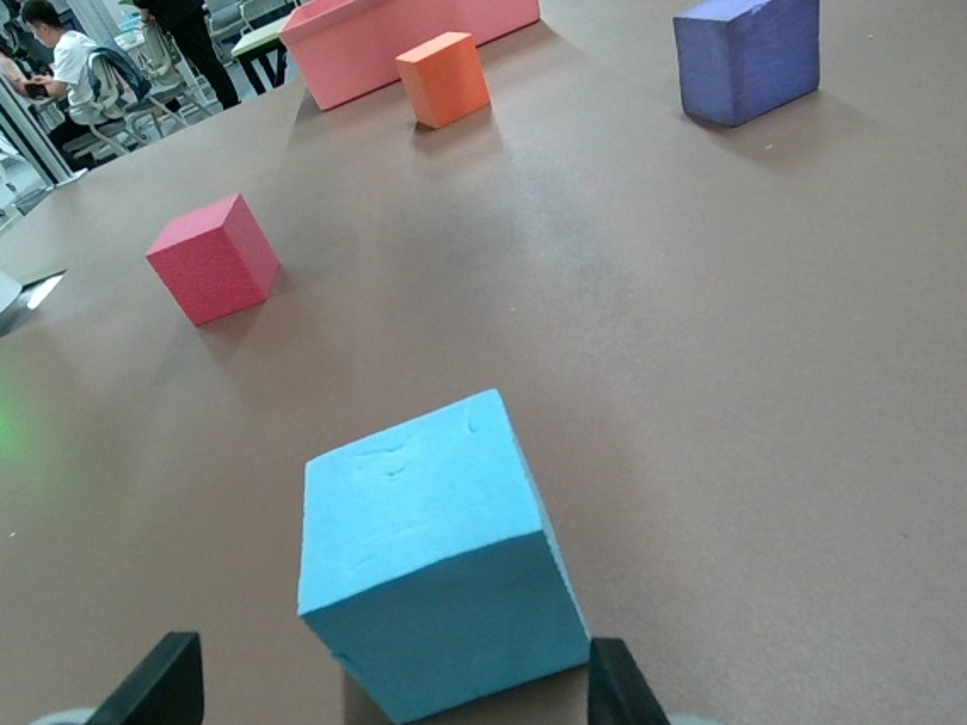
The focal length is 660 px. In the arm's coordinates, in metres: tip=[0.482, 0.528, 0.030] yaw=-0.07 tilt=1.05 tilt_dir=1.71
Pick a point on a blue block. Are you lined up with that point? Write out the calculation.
Blue block: at (434, 587)
Where the gripper would land if lowered straight down: (401, 650)
Gap right in the image ≈ 0.014 m
Gap up in the image ≈ 0.006 m
Image right, in the arm's axes = (cos(yaw), sin(yaw)) = (cos(-0.07), sin(-0.07)) = (0.998, -0.070)
Image up, in the arm's axes = (-sin(yaw), cos(yaw)) = (0.070, 0.998)
Move = gap right · image right + gap up · image up = 0.014 · (0.998, -0.070) + 0.006 · (0.070, 0.998) = (0.014, 0.005) m
Goal = tip + move = (0.482, 0.528) + (0.014, 0.005) = (0.496, 0.533) m
Length of the move = √(0.014² + 0.005²) = 0.015 m
Lined up (within 0.02 m)? 0.015 < 0.02, so yes
